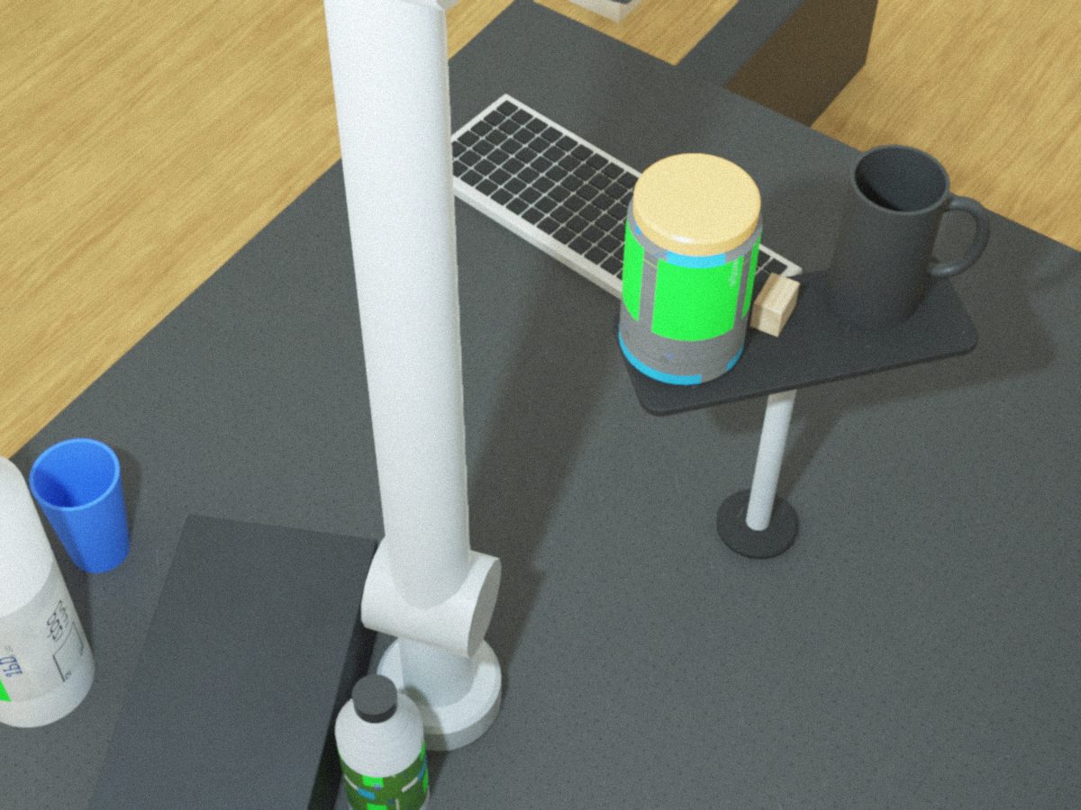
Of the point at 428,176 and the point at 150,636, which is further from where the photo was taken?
the point at 150,636

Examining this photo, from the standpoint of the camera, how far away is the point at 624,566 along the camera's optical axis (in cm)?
139.1

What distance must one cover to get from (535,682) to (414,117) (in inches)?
24.51

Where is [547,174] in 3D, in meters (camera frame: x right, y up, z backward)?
(0.006, 0.219, -1.640)

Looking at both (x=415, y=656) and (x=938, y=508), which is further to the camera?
(x=938, y=508)

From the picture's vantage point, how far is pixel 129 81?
9.202 feet

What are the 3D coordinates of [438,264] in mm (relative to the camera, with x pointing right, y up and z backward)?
(-53, 73, -901)

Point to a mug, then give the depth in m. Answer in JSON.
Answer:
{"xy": [893, 241], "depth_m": 1.149}

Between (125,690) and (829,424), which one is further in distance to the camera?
(829,424)

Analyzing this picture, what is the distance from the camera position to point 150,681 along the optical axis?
1219 millimetres

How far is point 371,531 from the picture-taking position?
1410mm

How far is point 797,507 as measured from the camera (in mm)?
1428

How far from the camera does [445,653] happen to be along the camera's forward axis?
3.982 feet

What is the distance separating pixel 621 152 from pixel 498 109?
0.13 m

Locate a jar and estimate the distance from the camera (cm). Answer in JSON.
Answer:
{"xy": [689, 268], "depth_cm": 108.6}

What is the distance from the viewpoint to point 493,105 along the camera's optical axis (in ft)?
5.58

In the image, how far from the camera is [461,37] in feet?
9.45

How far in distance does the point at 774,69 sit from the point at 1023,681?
1336mm

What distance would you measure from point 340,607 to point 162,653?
0.428ft
